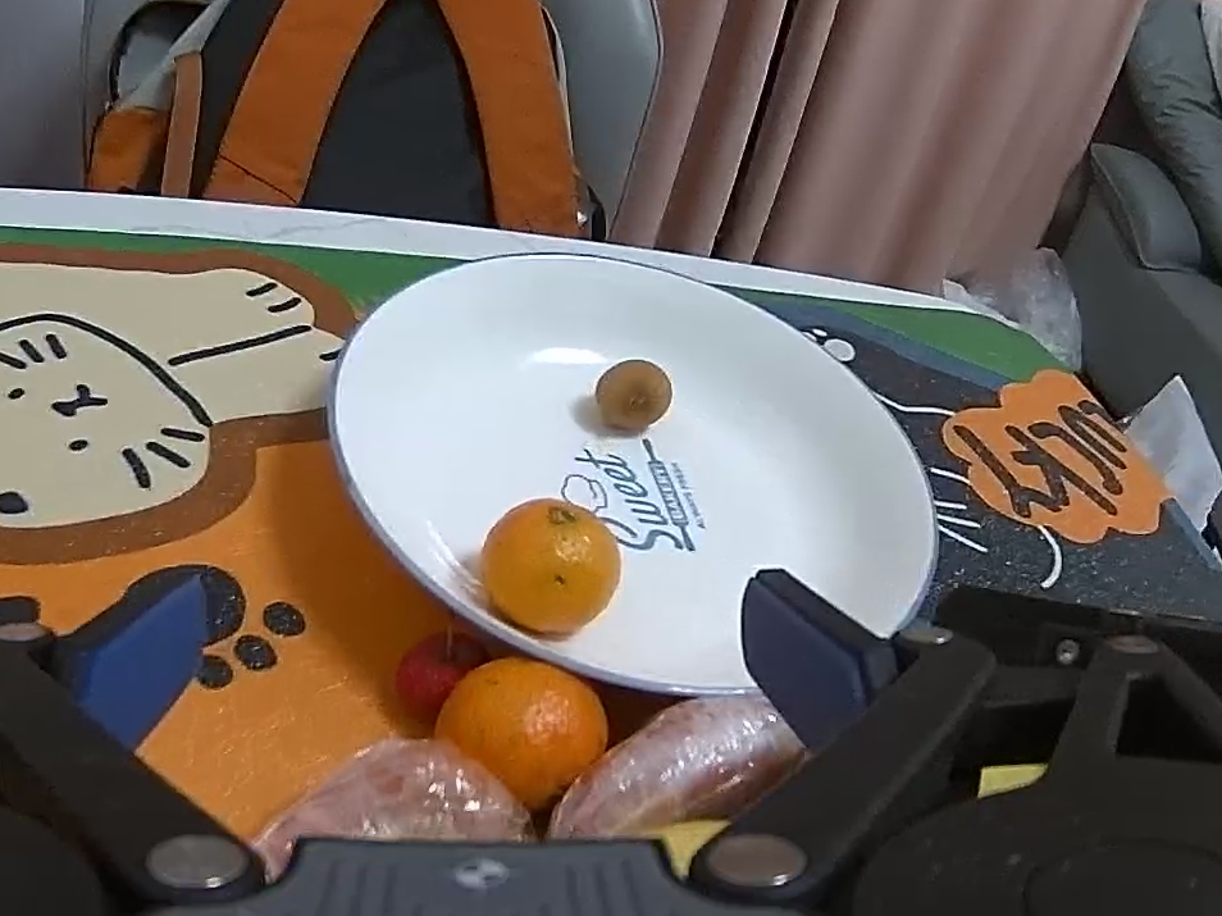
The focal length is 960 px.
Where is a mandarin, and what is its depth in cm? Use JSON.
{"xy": [552, 550], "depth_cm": 25.4}
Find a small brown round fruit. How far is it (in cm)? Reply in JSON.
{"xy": [632, 393], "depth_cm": 34.2}
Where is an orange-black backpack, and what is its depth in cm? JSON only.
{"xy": [379, 80], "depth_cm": 65.7}
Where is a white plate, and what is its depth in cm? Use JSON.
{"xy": [796, 425], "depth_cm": 35.0}
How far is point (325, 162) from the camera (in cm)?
63.1
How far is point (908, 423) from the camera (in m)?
0.403
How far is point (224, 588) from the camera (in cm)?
27.1
